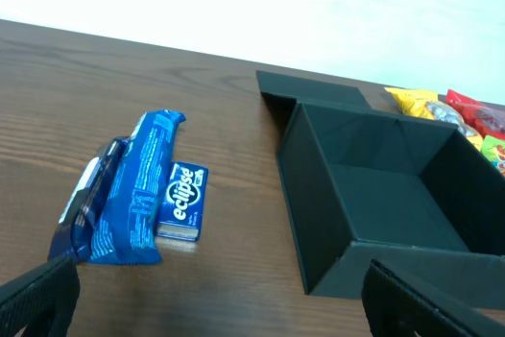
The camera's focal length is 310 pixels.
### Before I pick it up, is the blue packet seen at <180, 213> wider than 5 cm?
No.

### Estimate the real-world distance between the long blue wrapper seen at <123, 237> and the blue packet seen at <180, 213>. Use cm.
5.5 cm.

